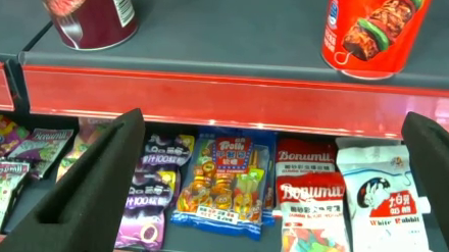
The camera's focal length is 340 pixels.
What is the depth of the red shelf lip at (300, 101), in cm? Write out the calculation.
True size: about 3.7 cm
Opposite edges: (299, 131), (302, 82)
Size in the image = sqrt((302 - 299)^2 + (131 - 82)^2) = 49 px
Depth = focal length * true size / size in the image = 340 * 3.7 / 49 = 25.7 cm
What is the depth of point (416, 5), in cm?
20.3
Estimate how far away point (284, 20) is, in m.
0.302
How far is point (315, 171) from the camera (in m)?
0.631
